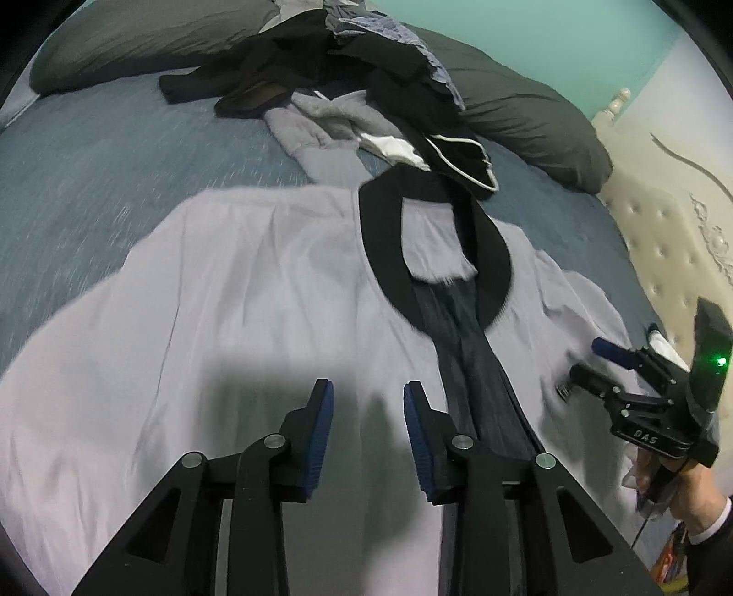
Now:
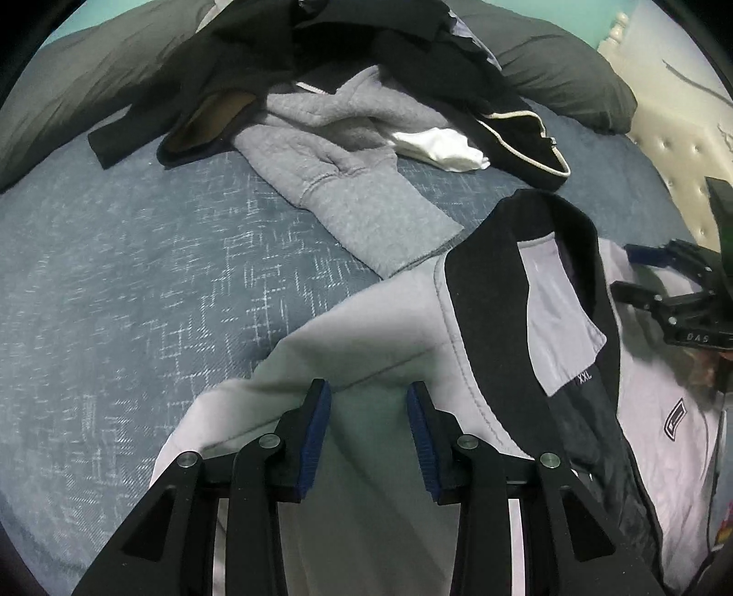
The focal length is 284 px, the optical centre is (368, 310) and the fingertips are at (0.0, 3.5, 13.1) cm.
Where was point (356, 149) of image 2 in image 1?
[336, 137]
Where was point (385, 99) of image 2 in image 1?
[361, 110]
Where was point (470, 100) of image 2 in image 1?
[425, 124]
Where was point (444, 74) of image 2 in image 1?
[410, 103]
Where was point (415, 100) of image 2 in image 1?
[383, 116]
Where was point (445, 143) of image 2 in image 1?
[394, 146]
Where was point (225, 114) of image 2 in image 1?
[265, 95]
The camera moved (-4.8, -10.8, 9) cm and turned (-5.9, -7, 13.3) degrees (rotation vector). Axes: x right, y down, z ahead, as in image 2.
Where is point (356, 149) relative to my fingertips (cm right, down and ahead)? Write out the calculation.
In image 1: (336, 137)
Lens distortion: too large to triangulate
Depth: about 18.9 cm
Right of the camera: about -1.0 cm
Down from the camera: about -12.2 cm
From the fingertips = (right, down, depth) - fingertips = (-1.0, -12.2, 18.9) - (0.0, 3.5, 13.1) = (-1.0, -15.7, 5.8) cm
Between the fingers? no
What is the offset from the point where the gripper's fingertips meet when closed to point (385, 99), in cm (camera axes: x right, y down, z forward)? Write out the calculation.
In image 1: (361, 110)
Lens distortion: too large to triangulate
Depth: about 17.5 cm
Right of the camera: about 1.3 cm
Down from the camera: about -16.4 cm
From the fingertips = (right, down, depth) - fingertips = (1.3, -16.4, 17.5) - (0.0, 3.5, 13.1) = (1.3, -19.9, 4.4) cm
Between the fingers? no
